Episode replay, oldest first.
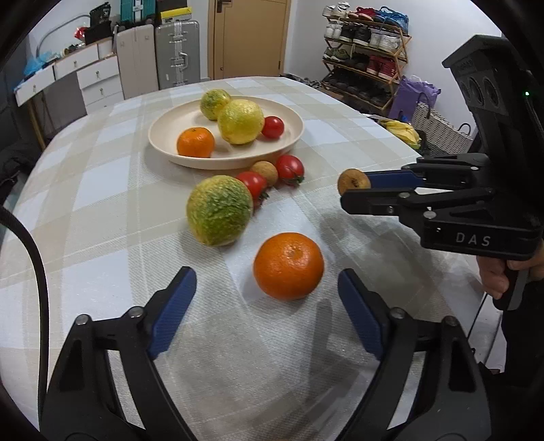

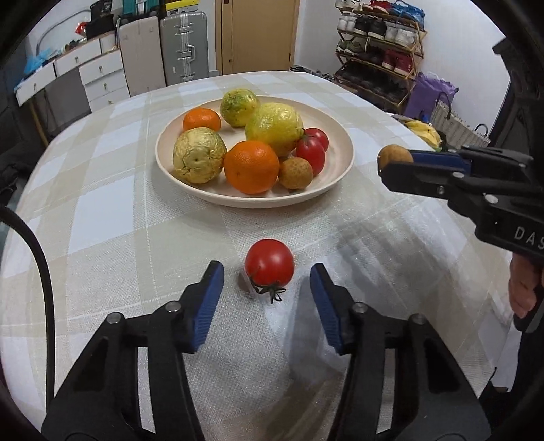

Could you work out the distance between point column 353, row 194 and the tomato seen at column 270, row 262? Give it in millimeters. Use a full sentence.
The distance separating point column 353, row 194 and the tomato seen at column 270, row 262 is roughly 133 mm.

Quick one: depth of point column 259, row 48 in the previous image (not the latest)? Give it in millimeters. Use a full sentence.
In camera coordinates, point column 259, row 48 in the previous image (not the latest) has a depth of 2191 mm.

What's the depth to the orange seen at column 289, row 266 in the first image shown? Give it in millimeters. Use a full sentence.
In camera coordinates, the orange seen at column 289, row 266 in the first image shown has a depth of 125 mm.

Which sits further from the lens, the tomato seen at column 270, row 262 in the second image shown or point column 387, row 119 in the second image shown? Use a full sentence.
Of point column 387, row 119 in the second image shown and the tomato seen at column 270, row 262 in the second image shown, the one sitting further away is point column 387, row 119 in the second image shown.

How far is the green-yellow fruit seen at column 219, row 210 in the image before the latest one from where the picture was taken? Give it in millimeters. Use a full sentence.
The range from the camera to the green-yellow fruit seen at column 219, row 210 in the image before the latest one is 149 mm.

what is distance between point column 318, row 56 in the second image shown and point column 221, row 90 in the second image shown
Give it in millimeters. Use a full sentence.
The distance from point column 318, row 56 in the second image shown to point column 221, row 90 in the second image shown is 2590 mm.

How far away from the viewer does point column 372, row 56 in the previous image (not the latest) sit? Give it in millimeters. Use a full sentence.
Along the camera's viewing axis, point column 372, row 56 in the previous image (not the latest) is 1193 mm out.

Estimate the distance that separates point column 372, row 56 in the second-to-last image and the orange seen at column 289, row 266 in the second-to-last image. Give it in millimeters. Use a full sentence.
The vector from point column 372, row 56 in the second-to-last image to the orange seen at column 289, row 266 in the second-to-last image has a length of 1921 mm.

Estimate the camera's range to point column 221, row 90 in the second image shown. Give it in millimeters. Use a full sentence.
The distance between the camera and point column 221, row 90 in the second image shown comes out to 401 mm.

